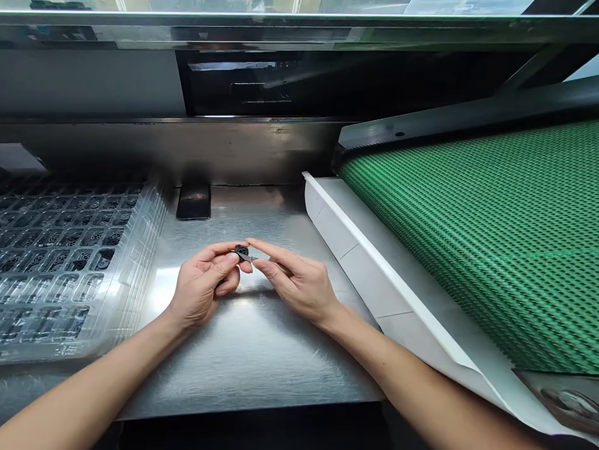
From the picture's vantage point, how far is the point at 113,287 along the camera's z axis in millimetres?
195

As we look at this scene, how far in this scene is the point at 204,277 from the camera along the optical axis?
0.676ft

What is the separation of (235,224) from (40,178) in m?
0.464

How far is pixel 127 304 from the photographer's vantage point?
211mm

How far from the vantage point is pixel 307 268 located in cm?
25.3

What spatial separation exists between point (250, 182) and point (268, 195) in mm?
75

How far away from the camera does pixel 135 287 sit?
23.1cm

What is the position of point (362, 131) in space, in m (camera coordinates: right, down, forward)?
(0.115, -0.242, 0.440)

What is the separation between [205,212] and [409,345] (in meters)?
0.435

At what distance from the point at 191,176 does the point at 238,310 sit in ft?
1.493

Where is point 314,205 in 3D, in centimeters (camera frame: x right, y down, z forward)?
(2.9, -5.8, 45.9)

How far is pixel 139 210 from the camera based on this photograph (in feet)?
0.962

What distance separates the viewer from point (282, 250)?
254 millimetres

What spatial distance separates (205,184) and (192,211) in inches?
5.50

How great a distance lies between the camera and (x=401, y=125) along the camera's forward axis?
45.3 centimetres

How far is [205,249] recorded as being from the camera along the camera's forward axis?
0.239m

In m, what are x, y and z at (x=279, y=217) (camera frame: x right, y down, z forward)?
(-0.047, -0.022, 0.481)
